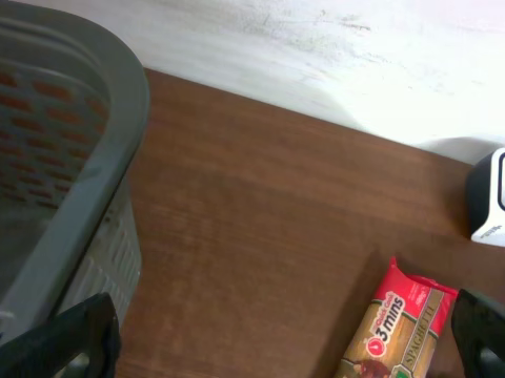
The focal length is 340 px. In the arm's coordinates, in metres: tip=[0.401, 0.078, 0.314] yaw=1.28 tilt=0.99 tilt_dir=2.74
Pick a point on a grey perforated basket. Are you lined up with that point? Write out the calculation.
Grey perforated basket: at (48, 85)
Going straight down, the gripper lands at: (234, 366)
Gap right in the image ≈ -0.147 m
Gap up in the image ≈ 0.155 m
Image right, in the arm's axes = (cos(yaw), sin(yaw)) = (cos(1.28), sin(1.28)) = (0.287, 0.958)
Image up, in the arm's axes = (-sin(yaw), cos(yaw)) = (-0.958, 0.287)
Move = gap right × image right + gap up × image up = -0.147 × (0.287, 0.958) + 0.155 × (-0.958, 0.287) = (-0.191, -0.096) m
Goal = tip + move = (0.401, 0.078) + (-0.191, -0.096) = (0.210, -0.018) m
Length of the move = √((-0.191)² + (-0.096)²) = 0.214 m
Lined up (within 0.02 m)? 0.214 ≥ 0.02, so no
